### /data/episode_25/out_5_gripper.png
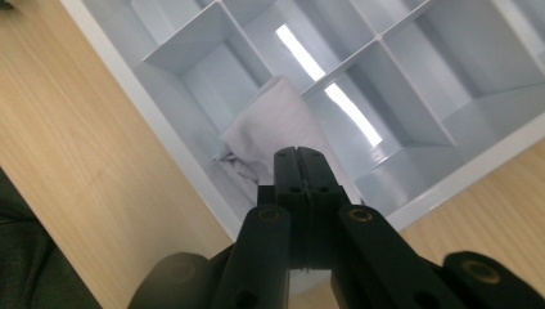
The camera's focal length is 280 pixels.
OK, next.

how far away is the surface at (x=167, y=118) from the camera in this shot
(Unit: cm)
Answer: 14.2 centimetres, roughly.
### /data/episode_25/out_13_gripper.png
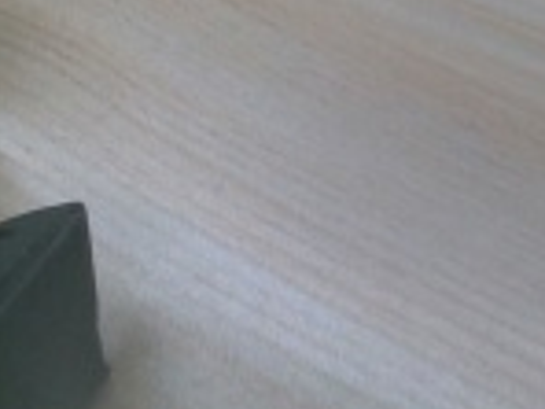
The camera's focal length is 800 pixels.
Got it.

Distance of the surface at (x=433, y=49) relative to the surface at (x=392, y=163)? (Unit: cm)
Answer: roughly 2.1 centimetres
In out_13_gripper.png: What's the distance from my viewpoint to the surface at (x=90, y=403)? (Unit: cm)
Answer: Somewhere near 10.1 centimetres.
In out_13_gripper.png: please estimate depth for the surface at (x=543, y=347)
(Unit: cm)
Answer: Estimated at 9.9 centimetres.
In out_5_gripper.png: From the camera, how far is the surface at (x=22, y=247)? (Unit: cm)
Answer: Its depth is about 32.0 centimetres.
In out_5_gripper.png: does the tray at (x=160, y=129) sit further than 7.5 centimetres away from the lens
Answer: Yes.
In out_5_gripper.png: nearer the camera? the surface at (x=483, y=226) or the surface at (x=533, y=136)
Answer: The surface at (x=533, y=136), it seems.
